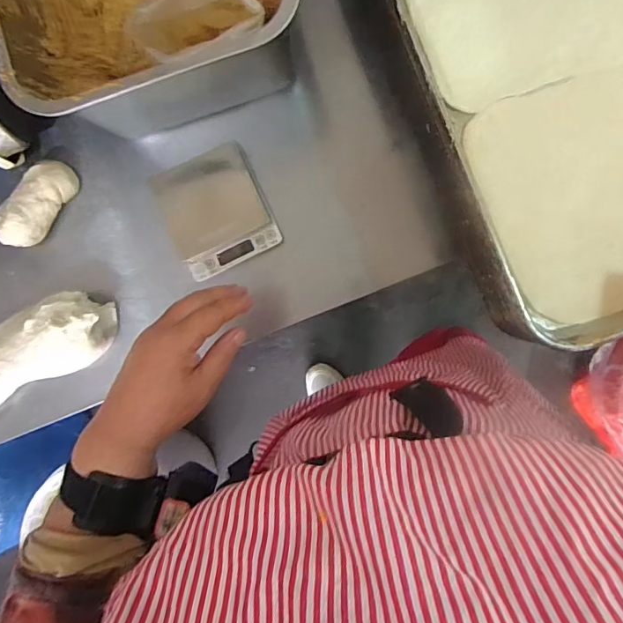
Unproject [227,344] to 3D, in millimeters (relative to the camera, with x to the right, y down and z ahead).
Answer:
(-65, 21, 398)

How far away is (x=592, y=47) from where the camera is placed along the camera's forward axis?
0.382 m

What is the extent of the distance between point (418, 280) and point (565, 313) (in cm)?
86.9

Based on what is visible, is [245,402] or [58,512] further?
[245,402]

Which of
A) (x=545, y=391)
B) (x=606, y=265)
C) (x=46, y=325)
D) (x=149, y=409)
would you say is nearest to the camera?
(x=149, y=409)

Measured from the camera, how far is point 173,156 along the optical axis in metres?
0.578

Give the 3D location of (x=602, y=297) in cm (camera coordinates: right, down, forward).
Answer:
(23.7, -1.5, 39.3)

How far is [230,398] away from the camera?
1.293 metres

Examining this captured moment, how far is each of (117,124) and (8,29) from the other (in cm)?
13.5

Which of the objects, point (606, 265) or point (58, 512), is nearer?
point (58, 512)

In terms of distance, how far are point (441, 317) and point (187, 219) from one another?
86.2cm

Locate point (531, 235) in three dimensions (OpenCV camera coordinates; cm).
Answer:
(18.4, -6.7, 39.8)

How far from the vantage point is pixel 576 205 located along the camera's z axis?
394 mm

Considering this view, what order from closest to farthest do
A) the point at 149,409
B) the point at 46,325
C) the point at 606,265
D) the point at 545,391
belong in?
the point at 149,409
the point at 606,265
the point at 46,325
the point at 545,391

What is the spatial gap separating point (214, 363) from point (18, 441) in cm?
86.0

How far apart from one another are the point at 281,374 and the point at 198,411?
0.932m

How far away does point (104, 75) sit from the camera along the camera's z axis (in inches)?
18.94

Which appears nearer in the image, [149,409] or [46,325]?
[149,409]

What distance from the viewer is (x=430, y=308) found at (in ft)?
4.125

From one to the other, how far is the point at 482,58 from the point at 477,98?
0.112ft

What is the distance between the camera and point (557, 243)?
398 millimetres

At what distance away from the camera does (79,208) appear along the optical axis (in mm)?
561

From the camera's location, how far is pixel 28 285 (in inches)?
25.24
